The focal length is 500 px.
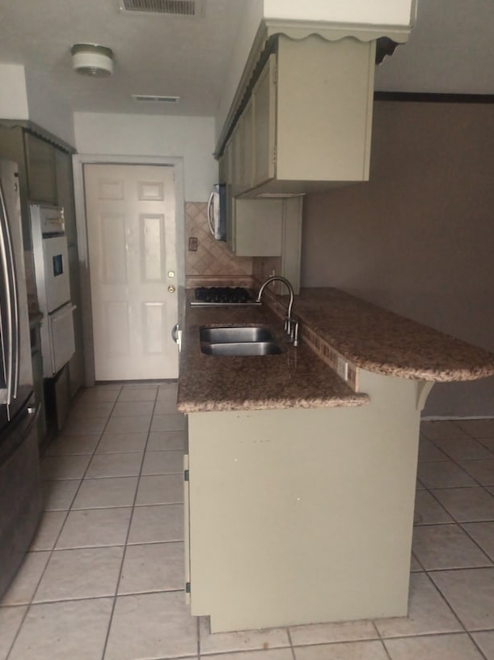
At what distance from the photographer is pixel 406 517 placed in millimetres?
1913

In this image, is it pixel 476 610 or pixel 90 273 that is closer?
pixel 476 610

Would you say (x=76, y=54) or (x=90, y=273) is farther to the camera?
(x=90, y=273)

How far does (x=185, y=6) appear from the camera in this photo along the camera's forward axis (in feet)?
7.48

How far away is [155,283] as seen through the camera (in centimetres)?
469

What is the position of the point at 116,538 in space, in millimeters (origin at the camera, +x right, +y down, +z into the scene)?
(-647, 1030, 2480)

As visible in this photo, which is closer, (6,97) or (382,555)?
(382,555)

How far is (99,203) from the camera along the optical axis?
4.51 metres

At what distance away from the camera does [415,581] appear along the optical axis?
7.14 ft

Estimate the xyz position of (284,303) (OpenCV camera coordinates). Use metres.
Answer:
(0.23, -0.16, 3.03)

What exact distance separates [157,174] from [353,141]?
301cm

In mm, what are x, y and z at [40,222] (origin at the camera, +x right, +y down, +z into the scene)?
(-1299, -678, 3162)

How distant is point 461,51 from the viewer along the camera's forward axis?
2.89 meters

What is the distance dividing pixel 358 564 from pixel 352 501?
0.26 meters

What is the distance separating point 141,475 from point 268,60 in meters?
2.36

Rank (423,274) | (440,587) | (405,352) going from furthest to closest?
1. (423,274)
2. (440,587)
3. (405,352)

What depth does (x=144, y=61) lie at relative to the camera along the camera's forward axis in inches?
118

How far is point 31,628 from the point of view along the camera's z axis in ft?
6.35

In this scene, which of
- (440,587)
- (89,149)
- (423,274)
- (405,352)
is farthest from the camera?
(89,149)

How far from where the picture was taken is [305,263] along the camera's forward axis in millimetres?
3688

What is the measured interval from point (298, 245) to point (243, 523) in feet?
6.44

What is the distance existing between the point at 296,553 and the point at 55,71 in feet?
10.4

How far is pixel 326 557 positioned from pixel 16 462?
1.38 m
